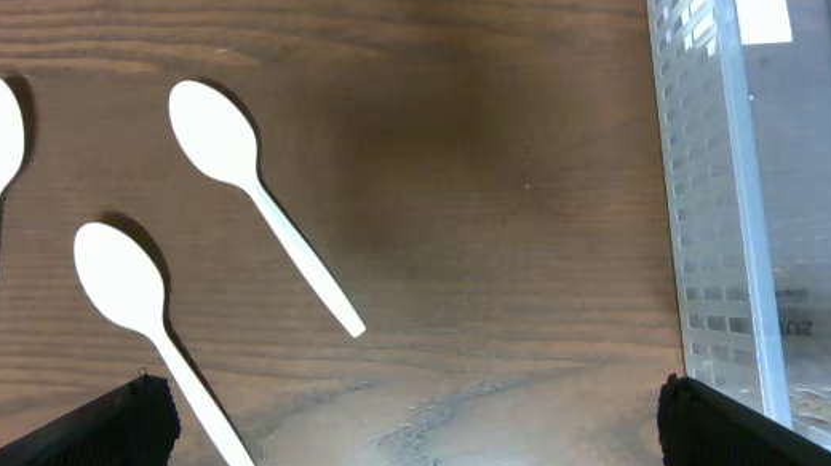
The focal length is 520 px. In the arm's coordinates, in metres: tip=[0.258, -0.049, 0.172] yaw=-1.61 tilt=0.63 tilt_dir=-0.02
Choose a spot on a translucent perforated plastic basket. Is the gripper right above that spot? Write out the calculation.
Translucent perforated plastic basket: at (783, 8)
Spot straight below the gripper: (412, 345)
Offset right in the image ≈ 0.212 m
Offset up in the image ≈ 0.192 m
Image right, in the arm's axes = (cos(yaw), sin(yaw)) = (cos(-1.61), sin(-1.61)) = (-0.039, -0.999)
Image up, in the arm's axes = (-sin(yaw), cos(yaw)) = (0.999, -0.039)
Move = offset right · image right + offset up · image up = 0.212 · (-0.039, -0.999) + 0.192 · (0.999, -0.039) = (0.184, -0.219) m
New position = tip + move = (0.258, -0.049) + (0.184, -0.219) = (0.442, -0.268) m
Distance to move = √(0.184² + (-0.219)²) = 0.286 m
Lined up (within 0.02 m)? 0.286 ≥ 0.02, so no
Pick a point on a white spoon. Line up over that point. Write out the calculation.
White spoon: at (211, 126)
Spot straight below the gripper: (412, 345)
Offset right in the image ≈ -0.116 m
Offset up in the image ≈ 0.120 m
Image right, in the arm's axes = (cos(yaw), sin(yaw)) = (cos(-1.61), sin(-1.61)) = (-0.039, -0.999)
Image up, in the arm's axes = (-sin(yaw), cos(yaw)) = (0.999, -0.039)
Move = offset right · image right + offset up · image up = -0.116 · (-0.039, -0.999) + 0.120 · (0.999, -0.039) = (0.124, 0.111) m
New position = tip + move = (0.258, -0.049) + (0.124, 0.111) = (0.382, 0.062) m
Distance to move = √(0.124² + 0.111²) = 0.166 m
Already lined up (within 0.02 m)? 0.166 ≥ 0.02, so no
